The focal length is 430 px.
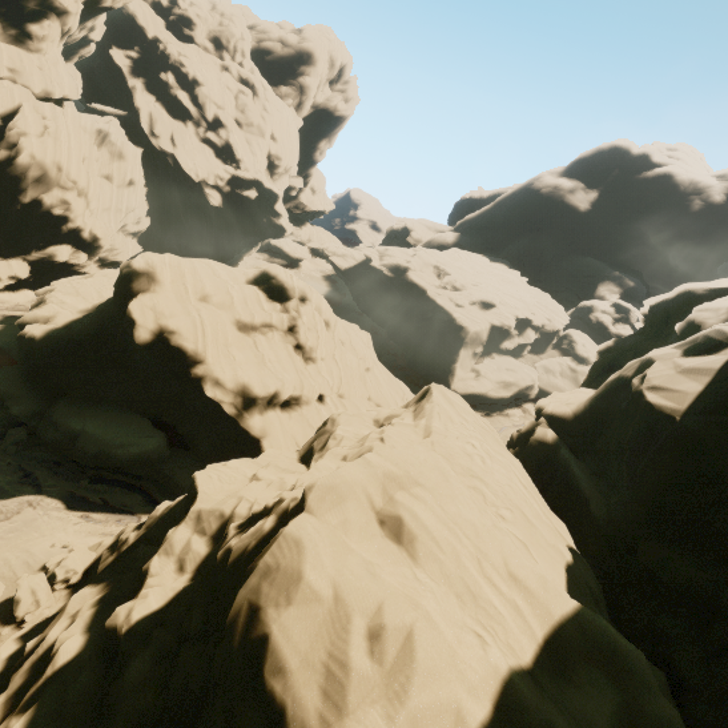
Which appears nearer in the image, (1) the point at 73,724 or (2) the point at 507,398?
(1) the point at 73,724

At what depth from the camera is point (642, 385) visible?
1787cm

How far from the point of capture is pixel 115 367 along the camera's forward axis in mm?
24968

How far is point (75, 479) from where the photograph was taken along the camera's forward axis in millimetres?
21652

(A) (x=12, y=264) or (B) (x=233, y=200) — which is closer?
(A) (x=12, y=264)

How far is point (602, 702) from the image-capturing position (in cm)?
796

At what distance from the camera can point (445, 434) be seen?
48.6 ft

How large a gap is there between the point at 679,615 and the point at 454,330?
1615 inches

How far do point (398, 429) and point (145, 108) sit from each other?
5796cm

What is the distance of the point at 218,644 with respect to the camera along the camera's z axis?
8.00 meters

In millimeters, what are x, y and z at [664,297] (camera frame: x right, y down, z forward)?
(21746, -4949, 31347)

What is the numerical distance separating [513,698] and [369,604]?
105 inches

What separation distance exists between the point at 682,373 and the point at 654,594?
8.37 metres

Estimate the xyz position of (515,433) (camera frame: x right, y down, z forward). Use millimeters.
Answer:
(8728, 3900, 25180)

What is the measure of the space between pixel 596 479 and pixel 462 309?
3662 cm

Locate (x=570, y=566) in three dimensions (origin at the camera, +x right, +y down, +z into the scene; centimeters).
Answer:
(559, 545, 1209)

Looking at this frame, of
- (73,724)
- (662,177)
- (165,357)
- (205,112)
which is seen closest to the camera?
(73,724)

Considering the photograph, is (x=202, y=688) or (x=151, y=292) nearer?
(x=202, y=688)

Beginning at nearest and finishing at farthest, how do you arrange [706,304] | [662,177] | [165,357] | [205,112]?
[165,357]
[706,304]
[205,112]
[662,177]

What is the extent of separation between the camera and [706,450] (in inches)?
556

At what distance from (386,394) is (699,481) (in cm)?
2392

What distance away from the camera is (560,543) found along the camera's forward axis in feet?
41.5

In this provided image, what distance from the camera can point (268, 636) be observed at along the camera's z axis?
766 cm
